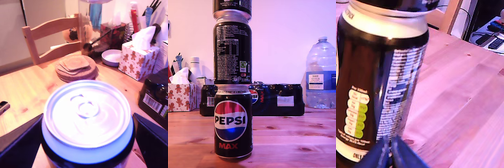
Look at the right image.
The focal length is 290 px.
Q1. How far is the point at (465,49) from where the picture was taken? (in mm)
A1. 751

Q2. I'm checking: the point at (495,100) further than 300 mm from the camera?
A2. Yes

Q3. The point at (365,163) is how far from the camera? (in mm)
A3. 101

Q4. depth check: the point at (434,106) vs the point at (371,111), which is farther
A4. point at (434,106)

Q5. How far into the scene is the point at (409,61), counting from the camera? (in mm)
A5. 194

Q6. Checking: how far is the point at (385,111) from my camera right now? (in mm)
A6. 211

